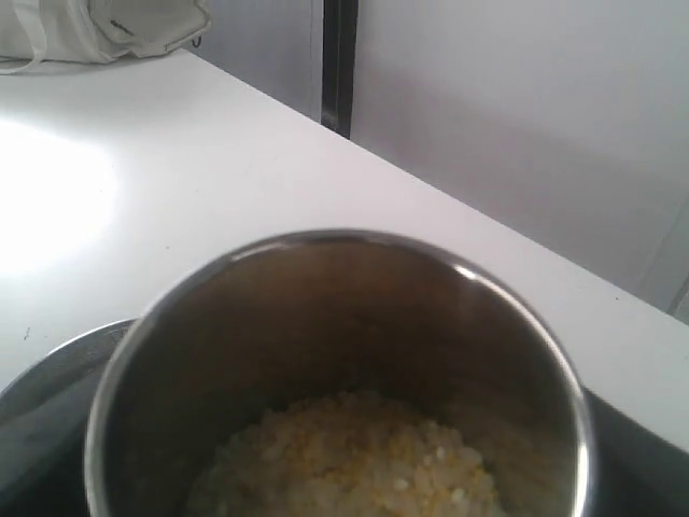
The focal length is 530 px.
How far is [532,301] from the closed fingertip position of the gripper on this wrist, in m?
0.440

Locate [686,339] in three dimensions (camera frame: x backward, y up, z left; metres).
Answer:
(-0.486, -0.094, -0.311)

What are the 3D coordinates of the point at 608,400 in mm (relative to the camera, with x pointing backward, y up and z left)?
(-430, -132, -213)

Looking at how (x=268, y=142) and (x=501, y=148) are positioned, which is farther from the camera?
(x=501, y=148)

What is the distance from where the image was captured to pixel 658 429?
0.410 m

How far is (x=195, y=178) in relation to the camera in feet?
2.208

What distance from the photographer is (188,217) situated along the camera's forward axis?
1.992ft

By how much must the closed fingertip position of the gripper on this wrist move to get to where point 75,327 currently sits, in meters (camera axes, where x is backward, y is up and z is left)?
(-0.351, -0.049, 0.235)

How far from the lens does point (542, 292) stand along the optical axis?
52.8 centimetres

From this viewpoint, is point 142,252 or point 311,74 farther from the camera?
point 311,74

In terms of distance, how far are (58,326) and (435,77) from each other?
2.997ft

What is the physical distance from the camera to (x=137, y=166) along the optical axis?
69.2 centimetres

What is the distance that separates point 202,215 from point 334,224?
5.95 inches

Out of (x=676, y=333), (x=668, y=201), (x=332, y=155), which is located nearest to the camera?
(x=676, y=333)

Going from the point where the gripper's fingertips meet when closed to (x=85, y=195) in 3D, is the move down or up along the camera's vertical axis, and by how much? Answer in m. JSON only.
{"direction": "up", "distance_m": 0.080}

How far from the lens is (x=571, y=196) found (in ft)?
3.352

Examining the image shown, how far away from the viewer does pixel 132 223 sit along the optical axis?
1.945ft

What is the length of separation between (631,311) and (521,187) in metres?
0.613

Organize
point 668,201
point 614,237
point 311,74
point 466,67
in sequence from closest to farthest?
point 668,201
point 614,237
point 466,67
point 311,74

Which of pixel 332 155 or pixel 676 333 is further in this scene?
pixel 332 155

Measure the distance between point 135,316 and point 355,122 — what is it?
1.006m

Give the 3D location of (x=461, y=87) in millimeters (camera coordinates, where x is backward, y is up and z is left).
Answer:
(-1110, 308, -246)

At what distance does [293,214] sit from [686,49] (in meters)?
0.648

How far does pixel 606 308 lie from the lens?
51.4cm

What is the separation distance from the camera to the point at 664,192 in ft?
2.943

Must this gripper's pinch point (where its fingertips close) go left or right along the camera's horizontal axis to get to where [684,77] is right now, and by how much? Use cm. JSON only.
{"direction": "right", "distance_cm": 51.8}

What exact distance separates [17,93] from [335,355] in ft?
3.120
